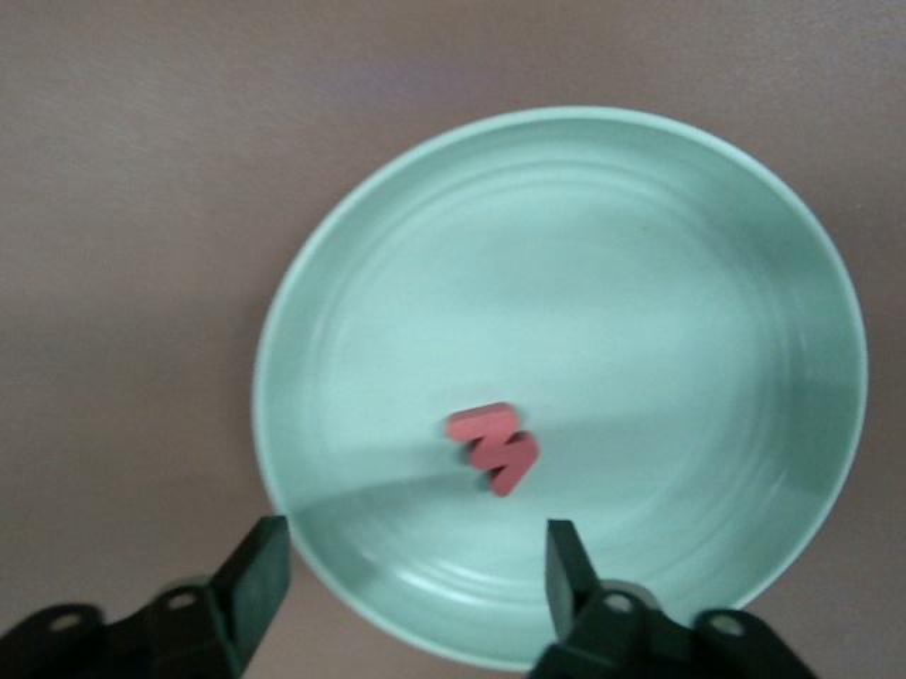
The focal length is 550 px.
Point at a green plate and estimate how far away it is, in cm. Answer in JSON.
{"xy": [599, 269], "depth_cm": 18.5}
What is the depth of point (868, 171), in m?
0.182
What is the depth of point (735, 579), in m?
0.200
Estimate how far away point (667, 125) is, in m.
0.152
